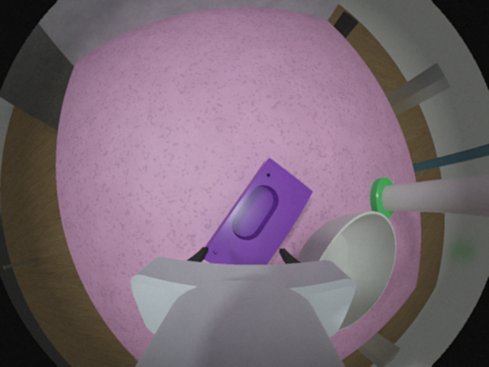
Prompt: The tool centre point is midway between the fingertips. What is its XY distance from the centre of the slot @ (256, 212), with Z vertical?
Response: 3.6 cm

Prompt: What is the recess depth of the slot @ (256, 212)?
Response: 2.2 cm

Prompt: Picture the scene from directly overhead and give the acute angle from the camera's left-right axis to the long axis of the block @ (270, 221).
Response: 55°

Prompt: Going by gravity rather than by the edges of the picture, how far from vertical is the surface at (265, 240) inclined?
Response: 90°

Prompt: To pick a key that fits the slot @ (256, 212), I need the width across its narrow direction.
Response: 3.7 cm

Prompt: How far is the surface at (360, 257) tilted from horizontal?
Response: 57°

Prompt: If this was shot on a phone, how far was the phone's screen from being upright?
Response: 80°

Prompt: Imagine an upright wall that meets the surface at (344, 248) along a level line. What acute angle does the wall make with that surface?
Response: 88°

